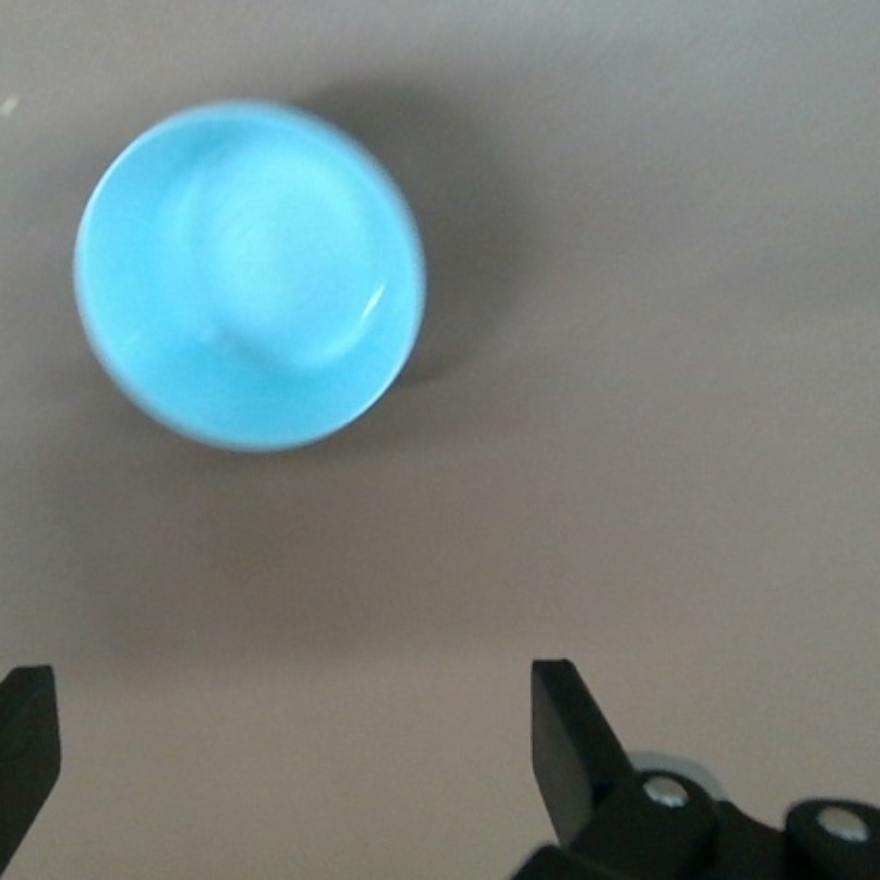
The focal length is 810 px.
(1) How wide does the hand have to open to take the blue bowl? A rough figure will do. Spell it out.
Solution: Twelve centimetres.
(2) What's the distance to the blue bowl from the camera position? A rough figure will do. Spell it out.
Solution: Thirty-two centimetres.
